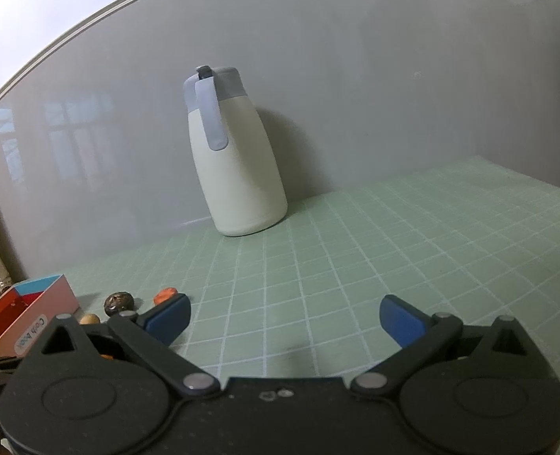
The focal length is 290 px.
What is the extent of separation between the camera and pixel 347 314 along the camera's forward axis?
22.9 cm

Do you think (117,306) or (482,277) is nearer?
(482,277)

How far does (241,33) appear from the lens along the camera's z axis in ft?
1.544

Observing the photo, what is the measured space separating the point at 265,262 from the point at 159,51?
0.474m

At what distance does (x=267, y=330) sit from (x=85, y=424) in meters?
0.211

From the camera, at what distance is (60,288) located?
1.107ft

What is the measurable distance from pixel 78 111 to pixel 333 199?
1.944 ft

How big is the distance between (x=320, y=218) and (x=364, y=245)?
0.128 m

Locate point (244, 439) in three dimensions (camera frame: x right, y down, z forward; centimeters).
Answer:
(-0.6, 3.7, 4.1)

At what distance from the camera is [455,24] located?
442mm

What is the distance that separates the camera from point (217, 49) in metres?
0.481

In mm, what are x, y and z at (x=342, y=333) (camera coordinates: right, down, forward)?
(47, 81, 210)

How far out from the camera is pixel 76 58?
467 millimetres

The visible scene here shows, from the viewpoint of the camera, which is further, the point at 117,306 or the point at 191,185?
the point at 191,185

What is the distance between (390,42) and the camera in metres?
0.470

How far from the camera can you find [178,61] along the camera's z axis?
0.486m

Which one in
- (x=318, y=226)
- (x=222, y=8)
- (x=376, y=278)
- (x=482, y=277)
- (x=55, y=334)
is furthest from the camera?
(x=222, y=8)

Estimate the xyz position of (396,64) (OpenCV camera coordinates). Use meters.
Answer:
(0.230, -0.325, 0.485)

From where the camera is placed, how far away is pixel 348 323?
218 millimetres

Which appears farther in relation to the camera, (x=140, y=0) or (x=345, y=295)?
(x=140, y=0)

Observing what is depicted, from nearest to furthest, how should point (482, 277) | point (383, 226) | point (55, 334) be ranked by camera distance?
point (55, 334)
point (482, 277)
point (383, 226)

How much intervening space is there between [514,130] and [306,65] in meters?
0.526

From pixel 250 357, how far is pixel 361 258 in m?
0.159
